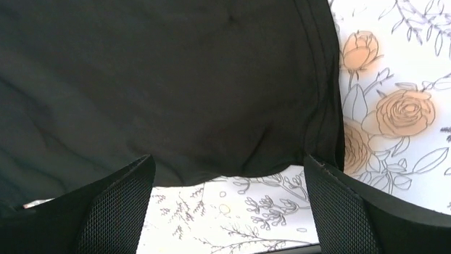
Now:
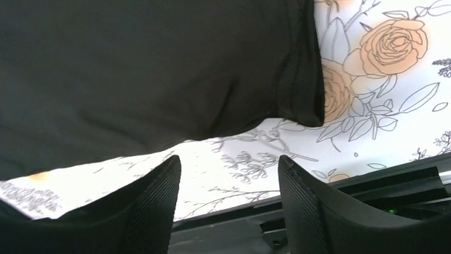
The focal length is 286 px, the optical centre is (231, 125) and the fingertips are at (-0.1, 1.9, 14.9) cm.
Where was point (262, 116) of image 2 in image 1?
[289, 160]
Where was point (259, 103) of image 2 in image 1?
[288, 148]
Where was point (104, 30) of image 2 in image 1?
[168, 77]
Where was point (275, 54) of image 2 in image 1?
[304, 108]
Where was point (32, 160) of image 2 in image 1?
[77, 181]
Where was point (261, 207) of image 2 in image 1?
out of view
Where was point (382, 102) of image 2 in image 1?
[397, 161]
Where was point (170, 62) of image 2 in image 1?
[215, 106]
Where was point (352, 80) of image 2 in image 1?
[369, 138]
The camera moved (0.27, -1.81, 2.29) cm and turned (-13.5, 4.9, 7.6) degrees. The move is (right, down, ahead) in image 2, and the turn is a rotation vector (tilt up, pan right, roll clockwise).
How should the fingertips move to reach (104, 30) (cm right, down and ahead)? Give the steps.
Match in image 1: (168, 77)
Lens distortion: small
With the camera's turn undone = (168, 77) rotated by (13.5, -4.9, -7.6) degrees = (125, 13)
Shift in x = 125 - 104 = 21 px
Pixels from centre = 125 - 231 = -106 px
Depth = (focal length * move right - pixels from centre * move ahead) / shift = (286 * 0.27 - (-106) * 2.29) / 21 = (77.22 - (-242.74)) / 21 = 319.96 / 21 = 15.2 cm
Right of the camera = (x - centre x) * depth / focal length = (104 - 231) * 15.2 / 286 = -6.7 cm
Down from the camera = (y - centre y) * depth / focal length = (30 - 125) * 15.2 / 286 = -5.0 cm
From the fingertips = (right, down, depth) - fingertips = (-6.7, -5.0, 15.2) - (-0.1, 1.9, 14.9) = (-6.6, -6.9, 0.3) cm
Is that point where the fingertips would close? no
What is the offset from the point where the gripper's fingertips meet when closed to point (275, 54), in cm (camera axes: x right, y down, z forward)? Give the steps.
Match in image 1: (304, 108)
Lens distortion: small
With the camera's turn undone = (304, 108) rotated by (13.5, -4.9, -7.6) degrees = (274, 31)
Shift in y = 31 - 54 = -23 px
Pixels from centre = 31 - 125 = -94 px
Depth = (focal length * move down - pixels from centre * move ahead) / shift = (286 * (-1.81) - (-94) * 2.29) / (-23) = (-517.66 - (-215.26)) / (-23) = -302.4 / (-23) = 13.1 cm
Right of the camera = (x - centre x) * depth / focal length = (275 - 231) * 13.1 / 286 = 2.0 cm
Down from the camera = (y - centre y) * depth / focal length = (54 - 125) * 13.1 / 286 = -3.3 cm
From the fingertips = (right, down, depth) - fingertips = (2.0, -3.3, 13.1) - (-0.1, 1.9, 14.9) = (2.1, -5.2, -1.8) cm
Is that point where the fingertips would close? no
